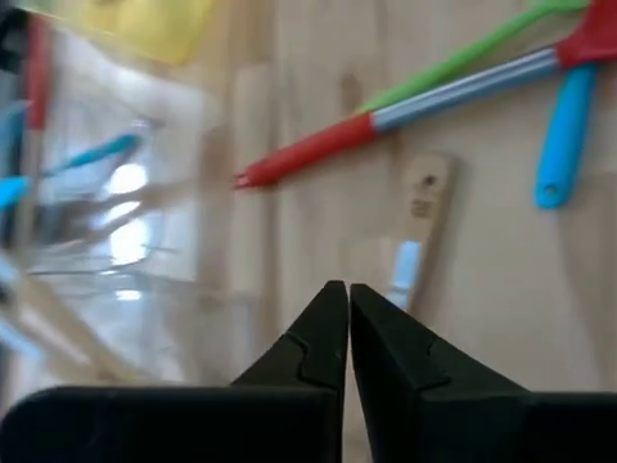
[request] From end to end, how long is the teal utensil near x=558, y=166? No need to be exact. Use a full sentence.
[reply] Measured along its longest side, the teal utensil near x=558, y=166 is about 0.08 meters.
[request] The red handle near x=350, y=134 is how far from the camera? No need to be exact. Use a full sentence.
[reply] Relative to the camera, the red handle near x=350, y=134 sits at a depth of 0.29 meters.
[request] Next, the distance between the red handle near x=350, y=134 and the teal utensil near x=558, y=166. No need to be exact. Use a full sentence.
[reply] The straight-line distance between the red handle near x=350, y=134 and the teal utensil near x=558, y=166 is 0.13 meters.
